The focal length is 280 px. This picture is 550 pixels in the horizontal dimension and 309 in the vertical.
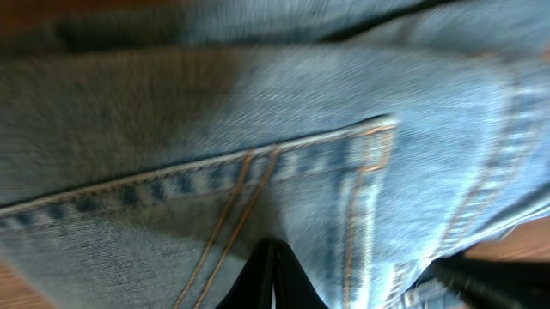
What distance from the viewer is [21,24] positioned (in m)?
0.091

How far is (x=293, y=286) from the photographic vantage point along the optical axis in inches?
2.50

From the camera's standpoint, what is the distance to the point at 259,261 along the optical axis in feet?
0.250

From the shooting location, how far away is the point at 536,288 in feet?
0.502

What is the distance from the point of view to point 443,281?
184 millimetres

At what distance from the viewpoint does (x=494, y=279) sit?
0.164 m

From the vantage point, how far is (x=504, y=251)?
26.9cm

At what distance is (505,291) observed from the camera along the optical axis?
0.512 ft
